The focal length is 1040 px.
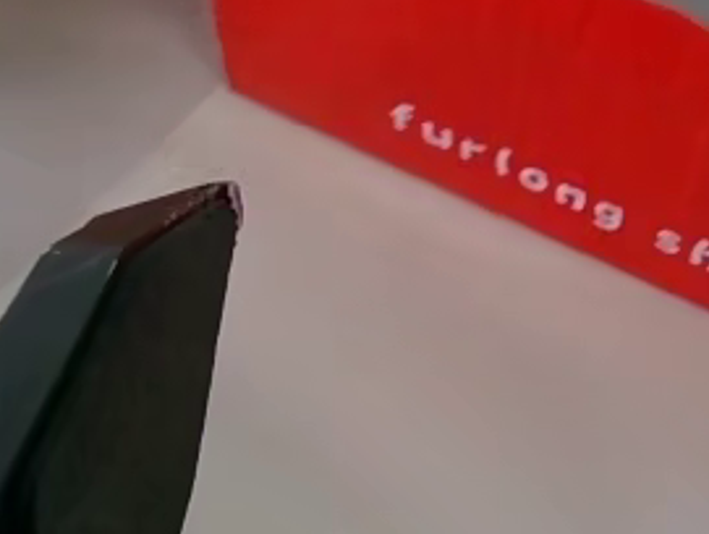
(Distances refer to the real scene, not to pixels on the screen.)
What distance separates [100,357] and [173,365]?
0.046ft

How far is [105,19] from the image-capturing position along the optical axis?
0.884ft

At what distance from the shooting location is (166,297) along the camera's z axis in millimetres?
85

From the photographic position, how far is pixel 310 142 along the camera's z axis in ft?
0.803

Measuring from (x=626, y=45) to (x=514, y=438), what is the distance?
7.9cm

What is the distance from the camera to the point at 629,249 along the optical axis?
8.35 inches

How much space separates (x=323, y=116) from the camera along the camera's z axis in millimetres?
239

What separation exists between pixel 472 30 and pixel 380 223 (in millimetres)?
58

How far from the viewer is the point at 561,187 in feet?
0.687

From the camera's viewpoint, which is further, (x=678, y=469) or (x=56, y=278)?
(x=678, y=469)

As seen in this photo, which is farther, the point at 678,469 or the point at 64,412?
the point at 678,469

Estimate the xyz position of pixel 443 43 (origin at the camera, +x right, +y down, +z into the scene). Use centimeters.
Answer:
(1.7, -4.3, 19.5)

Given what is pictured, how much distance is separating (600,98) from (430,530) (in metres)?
0.085

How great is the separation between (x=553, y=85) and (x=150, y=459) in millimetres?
128

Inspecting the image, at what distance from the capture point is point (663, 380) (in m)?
0.206

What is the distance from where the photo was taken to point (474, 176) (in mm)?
223

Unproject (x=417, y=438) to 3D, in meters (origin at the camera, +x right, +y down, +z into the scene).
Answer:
(0.013, 0.033, 0.203)

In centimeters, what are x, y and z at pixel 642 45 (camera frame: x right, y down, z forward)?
(4.9, -3.7, 16.8)

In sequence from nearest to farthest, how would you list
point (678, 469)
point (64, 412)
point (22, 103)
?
point (64, 412)
point (678, 469)
point (22, 103)

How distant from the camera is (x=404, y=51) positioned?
8.02 inches

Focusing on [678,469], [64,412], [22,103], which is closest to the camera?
[64,412]

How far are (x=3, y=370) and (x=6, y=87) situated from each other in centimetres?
20.4
